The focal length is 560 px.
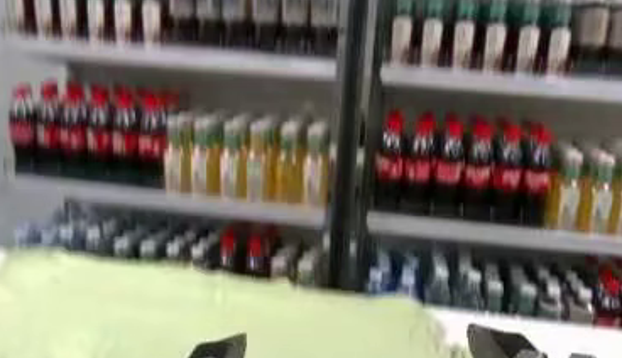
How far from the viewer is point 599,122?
1.252 m

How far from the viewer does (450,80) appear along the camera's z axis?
1138 mm

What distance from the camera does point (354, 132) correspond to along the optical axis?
127.1 centimetres

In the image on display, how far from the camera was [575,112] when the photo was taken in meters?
1.251
